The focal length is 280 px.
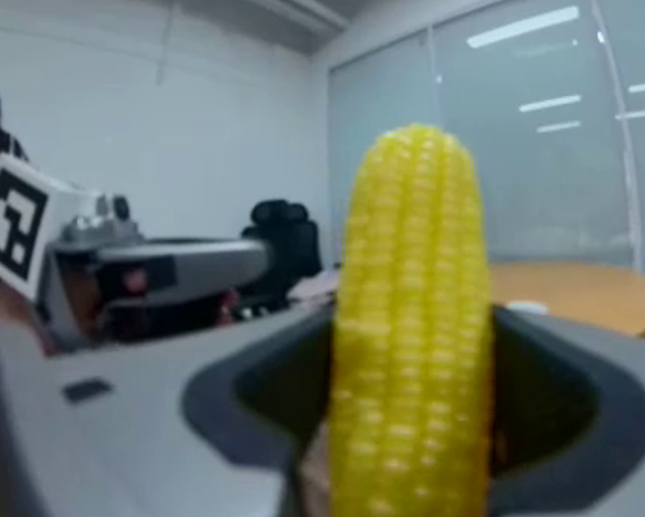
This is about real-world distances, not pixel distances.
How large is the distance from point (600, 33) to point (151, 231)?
113.30 inches

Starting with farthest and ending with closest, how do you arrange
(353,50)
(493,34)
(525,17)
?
1. (353,50)
2. (493,34)
3. (525,17)

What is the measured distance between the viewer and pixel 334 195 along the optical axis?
2410 mm

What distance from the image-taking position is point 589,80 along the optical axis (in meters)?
0.802

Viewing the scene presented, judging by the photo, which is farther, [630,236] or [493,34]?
[493,34]

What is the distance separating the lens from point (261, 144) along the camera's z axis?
2187mm

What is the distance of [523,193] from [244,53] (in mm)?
2355

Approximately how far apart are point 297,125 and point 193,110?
863 mm

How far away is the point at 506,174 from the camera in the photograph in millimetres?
1296

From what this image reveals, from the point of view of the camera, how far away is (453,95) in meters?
1.421

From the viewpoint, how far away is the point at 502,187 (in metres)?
1.331

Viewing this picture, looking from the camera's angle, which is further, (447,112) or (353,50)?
(353,50)

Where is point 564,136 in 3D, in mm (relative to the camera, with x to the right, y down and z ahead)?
(1207, -560, 995)

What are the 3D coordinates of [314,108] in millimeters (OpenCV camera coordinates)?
(-135, -1352, 2420)

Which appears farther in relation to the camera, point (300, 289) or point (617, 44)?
point (300, 289)

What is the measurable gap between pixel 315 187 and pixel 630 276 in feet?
7.495

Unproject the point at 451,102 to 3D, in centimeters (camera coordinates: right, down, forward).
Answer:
(77.3, -94.9, 144.5)

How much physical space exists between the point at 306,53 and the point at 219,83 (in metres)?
0.966

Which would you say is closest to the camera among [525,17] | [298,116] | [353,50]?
[525,17]

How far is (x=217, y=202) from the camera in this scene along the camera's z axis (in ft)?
6.781

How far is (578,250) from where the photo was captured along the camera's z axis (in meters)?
1.089

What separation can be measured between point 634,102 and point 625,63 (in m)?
0.221

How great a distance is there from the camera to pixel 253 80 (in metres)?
2.083
